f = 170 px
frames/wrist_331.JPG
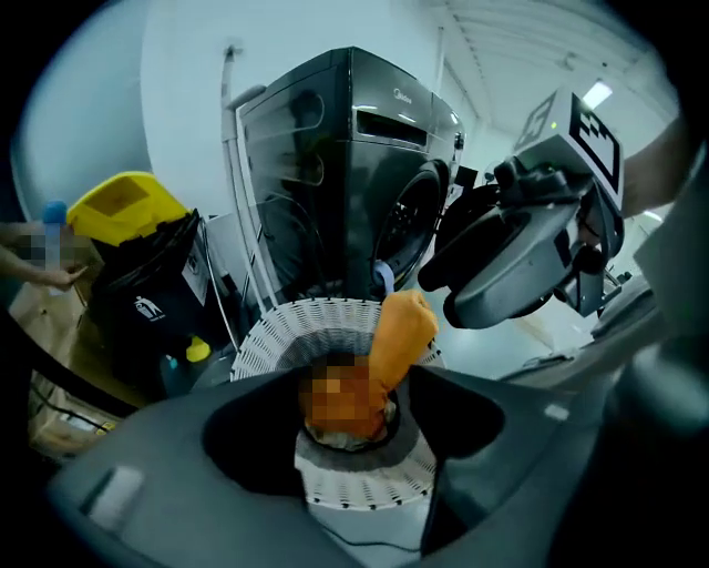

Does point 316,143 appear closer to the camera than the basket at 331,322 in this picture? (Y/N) Y
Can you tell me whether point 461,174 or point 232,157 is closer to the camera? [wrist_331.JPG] point 232,157
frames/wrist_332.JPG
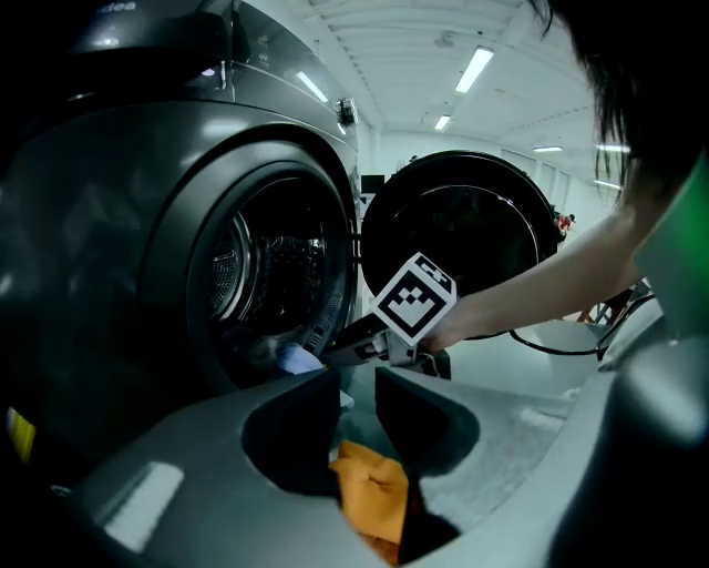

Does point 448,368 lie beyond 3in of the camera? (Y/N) Y
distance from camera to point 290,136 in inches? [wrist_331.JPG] 9.2
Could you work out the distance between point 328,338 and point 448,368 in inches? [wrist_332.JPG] 11.0
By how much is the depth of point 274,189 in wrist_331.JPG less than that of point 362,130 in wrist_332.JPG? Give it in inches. 103.8
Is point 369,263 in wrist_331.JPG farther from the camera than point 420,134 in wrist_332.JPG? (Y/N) N
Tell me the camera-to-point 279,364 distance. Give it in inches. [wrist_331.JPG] 15.0
